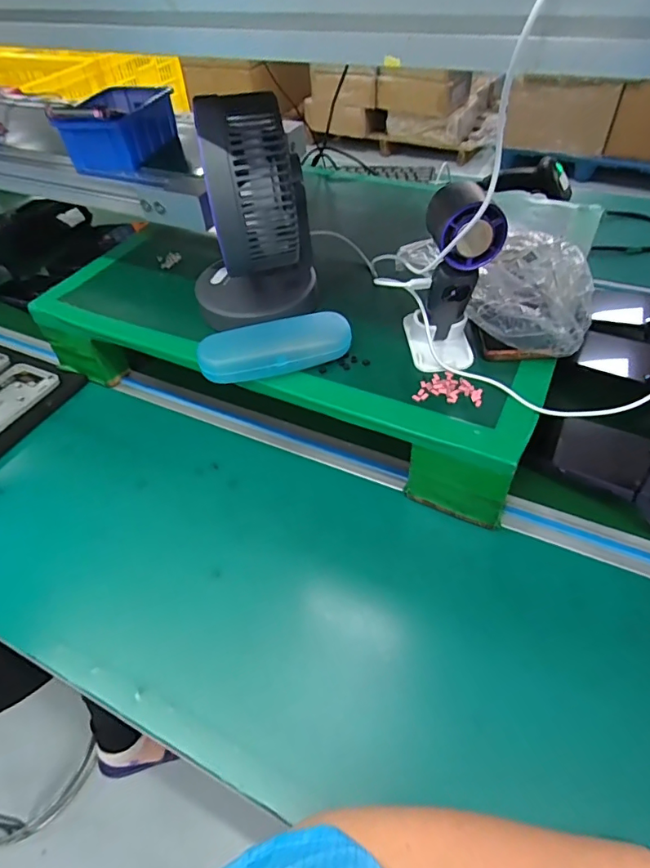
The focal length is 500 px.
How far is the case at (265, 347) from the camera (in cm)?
50.2
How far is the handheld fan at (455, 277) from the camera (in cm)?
45.7
